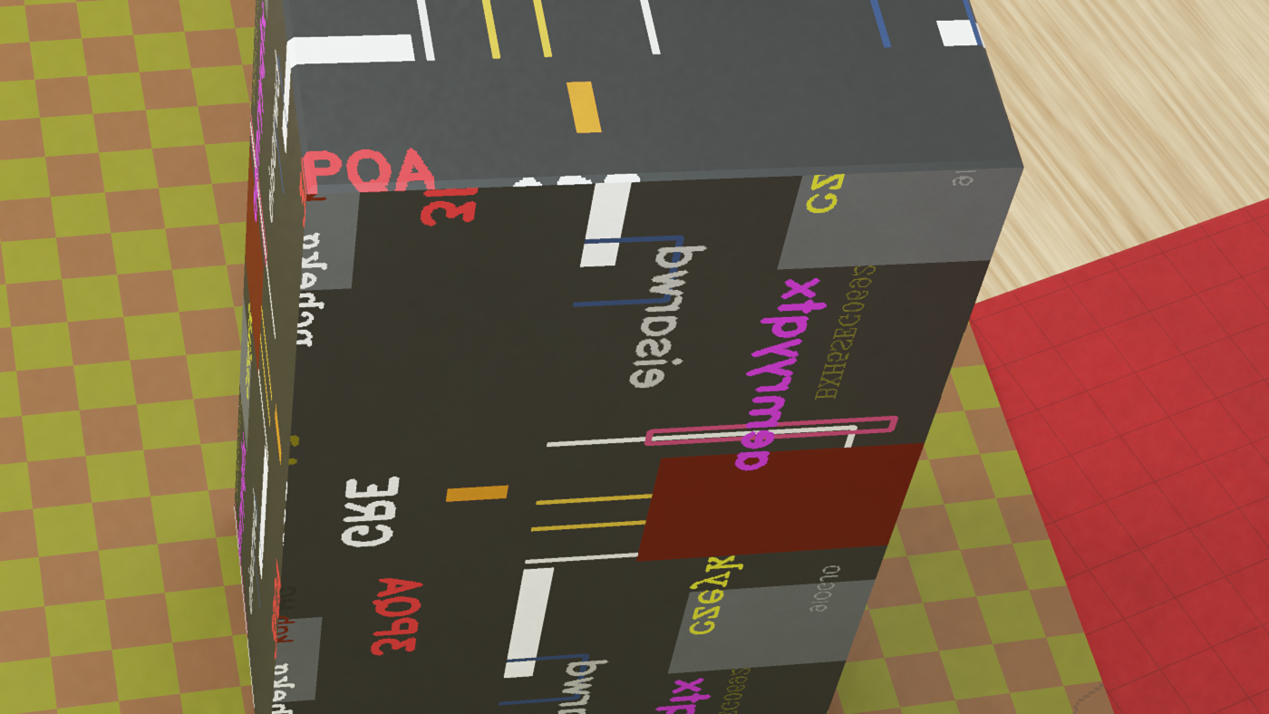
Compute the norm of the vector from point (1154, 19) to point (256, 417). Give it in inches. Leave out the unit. 50.1
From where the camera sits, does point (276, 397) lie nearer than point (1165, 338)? yep
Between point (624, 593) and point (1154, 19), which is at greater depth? point (1154, 19)
